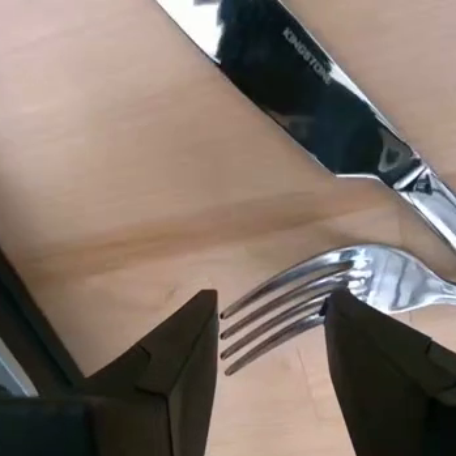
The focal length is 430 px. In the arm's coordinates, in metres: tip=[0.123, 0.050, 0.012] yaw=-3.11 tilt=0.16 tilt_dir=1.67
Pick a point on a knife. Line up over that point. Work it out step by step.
Knife: pixel (337, 124)
Where the gripper would land: (266, 262)
Offset right in the image ≈ 0.016 m
Offset up in the image ≈ 0.044 m
Image right, in the arm's axes = (cos(yaw), sin(yaw)) = (cos(-3.11), sin(-3.11)) = (-1.000, -0.032)
Image up, in the arm's axes = (-sin(yaw), cos(yaw)) = (0.032, -1.000)
Move = offset right * image right + offset up * image up = 0.016 * (-1.000, -0.032) + 0.044 * (0.032, -1.000) = (-0.015, -0.045) m
Target = tip + move = (0.123, 0.050) + (-0.015, -0.045) = (0.108, 0.005) m
Distance to move = sqrt((-0.015)^2 + (-0.045)^2) = 0.047 m
Lined up already (within 0.02 m)? 0.047 >= 0.02, so no
